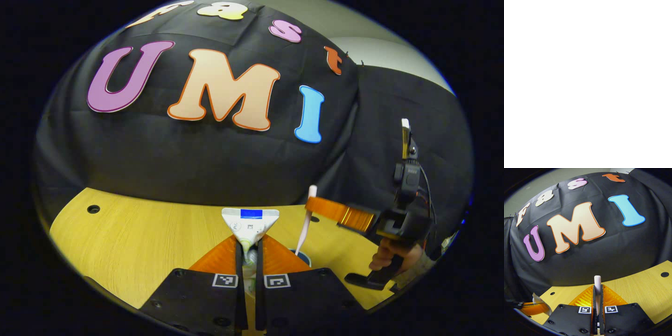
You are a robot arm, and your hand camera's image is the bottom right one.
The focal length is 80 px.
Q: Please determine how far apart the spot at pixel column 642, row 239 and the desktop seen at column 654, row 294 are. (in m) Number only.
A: 0.351
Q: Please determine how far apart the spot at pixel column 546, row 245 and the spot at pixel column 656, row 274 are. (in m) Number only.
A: 0.749
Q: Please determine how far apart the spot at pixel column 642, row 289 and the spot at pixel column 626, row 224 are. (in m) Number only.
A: 0.413
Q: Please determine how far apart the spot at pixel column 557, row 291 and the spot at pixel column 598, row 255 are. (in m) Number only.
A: 0.490
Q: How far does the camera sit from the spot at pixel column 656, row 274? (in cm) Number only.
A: 27.2
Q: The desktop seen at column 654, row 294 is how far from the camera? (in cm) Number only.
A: 16.8
